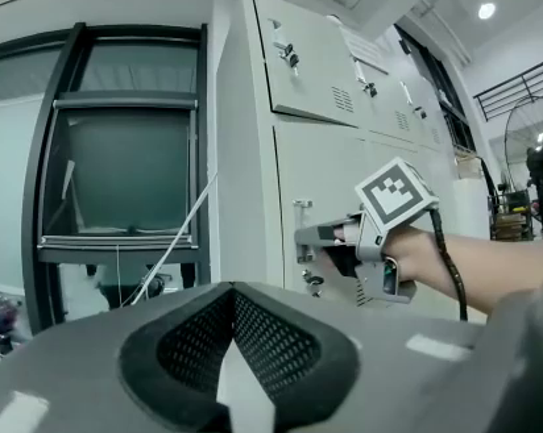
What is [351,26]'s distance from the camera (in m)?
1.22

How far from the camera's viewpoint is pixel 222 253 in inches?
26.40

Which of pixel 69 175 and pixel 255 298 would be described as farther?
pixel 69 175

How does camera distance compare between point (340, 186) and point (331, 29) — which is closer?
point (340, 186)

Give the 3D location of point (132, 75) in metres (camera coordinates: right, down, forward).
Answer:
(-0.881, -0.914, 0.897)

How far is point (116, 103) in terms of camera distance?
0.77 m

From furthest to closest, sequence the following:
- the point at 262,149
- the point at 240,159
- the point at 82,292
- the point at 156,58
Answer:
the point at 156,58
the point at 82,292
the point at 240,159
the point at 262,149

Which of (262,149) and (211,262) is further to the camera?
(211,262)

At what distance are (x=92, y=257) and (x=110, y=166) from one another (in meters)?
0.49

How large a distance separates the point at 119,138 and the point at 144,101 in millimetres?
252

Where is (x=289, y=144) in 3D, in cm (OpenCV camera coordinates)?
(3.7, -13.7, 36.6)

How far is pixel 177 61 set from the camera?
3.352 ft

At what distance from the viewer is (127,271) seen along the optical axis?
0.88m

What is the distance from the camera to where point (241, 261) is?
465 millimetres

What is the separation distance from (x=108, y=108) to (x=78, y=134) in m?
0.24

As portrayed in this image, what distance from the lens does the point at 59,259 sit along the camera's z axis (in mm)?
639

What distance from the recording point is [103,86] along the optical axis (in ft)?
2.69

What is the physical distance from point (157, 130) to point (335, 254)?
1.08m

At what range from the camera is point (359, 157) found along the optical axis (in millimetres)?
449

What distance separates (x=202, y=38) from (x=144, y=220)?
129.6 centimetres

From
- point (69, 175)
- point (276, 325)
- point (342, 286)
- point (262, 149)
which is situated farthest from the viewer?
point (69, 175)

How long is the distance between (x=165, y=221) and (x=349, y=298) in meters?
0.92

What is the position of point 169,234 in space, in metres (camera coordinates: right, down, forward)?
(-0.530, 0.108, 0.959)
